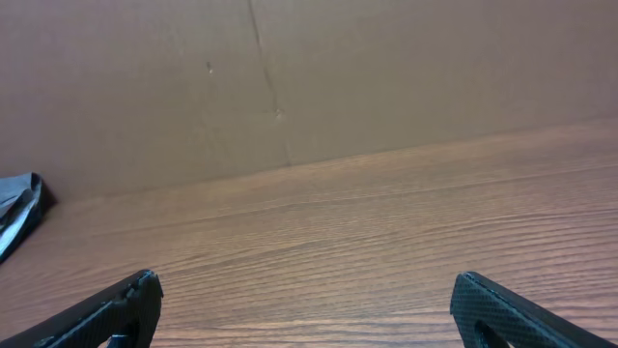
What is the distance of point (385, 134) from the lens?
1.968 ft

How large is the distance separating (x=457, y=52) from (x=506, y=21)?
0.274ft

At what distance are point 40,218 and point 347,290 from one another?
2.285 ft

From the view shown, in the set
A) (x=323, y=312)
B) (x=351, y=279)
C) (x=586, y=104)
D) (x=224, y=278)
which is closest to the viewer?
(x=323, y=312)

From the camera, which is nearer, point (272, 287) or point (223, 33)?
point (272, 287)

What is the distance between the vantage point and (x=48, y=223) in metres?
0.64

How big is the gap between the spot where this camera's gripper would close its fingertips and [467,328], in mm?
47

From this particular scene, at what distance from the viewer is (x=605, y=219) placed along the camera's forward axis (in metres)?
0.34

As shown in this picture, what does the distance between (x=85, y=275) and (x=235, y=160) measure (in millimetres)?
314

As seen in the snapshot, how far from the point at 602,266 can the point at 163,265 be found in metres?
0.50

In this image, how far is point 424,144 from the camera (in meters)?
0.60

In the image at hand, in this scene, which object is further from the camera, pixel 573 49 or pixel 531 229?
pixel 573 49

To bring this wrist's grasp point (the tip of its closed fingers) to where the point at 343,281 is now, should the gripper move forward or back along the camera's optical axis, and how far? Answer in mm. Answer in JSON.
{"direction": "forward", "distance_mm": 244}

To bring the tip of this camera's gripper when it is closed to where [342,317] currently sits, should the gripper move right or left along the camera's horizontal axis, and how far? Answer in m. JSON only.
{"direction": "right", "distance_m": 0.035}

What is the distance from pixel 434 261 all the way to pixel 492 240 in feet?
0.24

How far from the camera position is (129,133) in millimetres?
636

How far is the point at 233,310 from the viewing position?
33.5cm

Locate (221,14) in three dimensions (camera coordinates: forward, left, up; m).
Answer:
(0.525, 0.143, 0.266)

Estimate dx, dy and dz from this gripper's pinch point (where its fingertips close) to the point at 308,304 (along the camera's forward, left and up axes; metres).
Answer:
(0.228, -0.002, -0.101)

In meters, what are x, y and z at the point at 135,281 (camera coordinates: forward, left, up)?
(0.082, 0.045, -0.029)

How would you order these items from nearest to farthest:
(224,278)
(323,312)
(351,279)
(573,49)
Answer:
(323,312) < (351,279) < (224,278) < (573,49)

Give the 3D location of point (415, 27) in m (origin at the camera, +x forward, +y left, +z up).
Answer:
(0.514, -0.181, 0.239)

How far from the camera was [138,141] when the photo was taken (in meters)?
0.64

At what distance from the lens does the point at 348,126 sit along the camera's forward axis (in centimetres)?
59.8

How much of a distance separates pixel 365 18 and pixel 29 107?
2.214 ft

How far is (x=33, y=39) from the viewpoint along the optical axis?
56.1 cm
